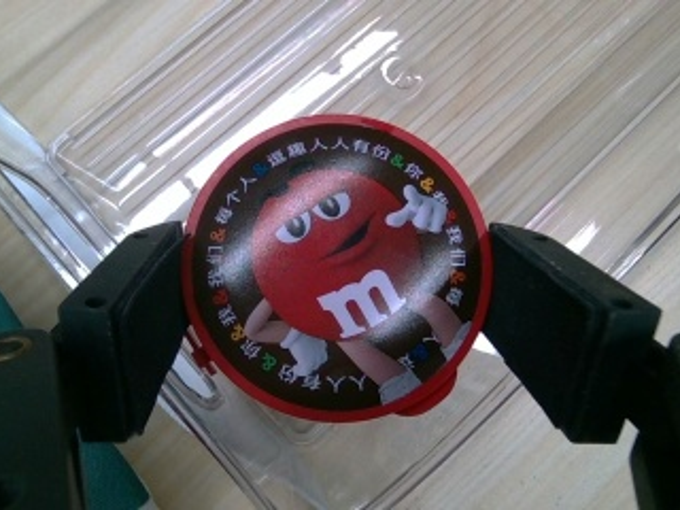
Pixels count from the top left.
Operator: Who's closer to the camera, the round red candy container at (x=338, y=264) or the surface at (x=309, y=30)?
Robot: round red candy container at (x=338, y=264)
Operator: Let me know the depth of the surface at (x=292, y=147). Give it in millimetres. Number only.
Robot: 95
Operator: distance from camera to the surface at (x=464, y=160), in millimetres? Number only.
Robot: 189
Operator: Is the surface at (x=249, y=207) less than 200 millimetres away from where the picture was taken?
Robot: Yes.
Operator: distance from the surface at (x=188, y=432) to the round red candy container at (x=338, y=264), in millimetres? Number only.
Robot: 110
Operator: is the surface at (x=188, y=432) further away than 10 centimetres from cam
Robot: Yes.
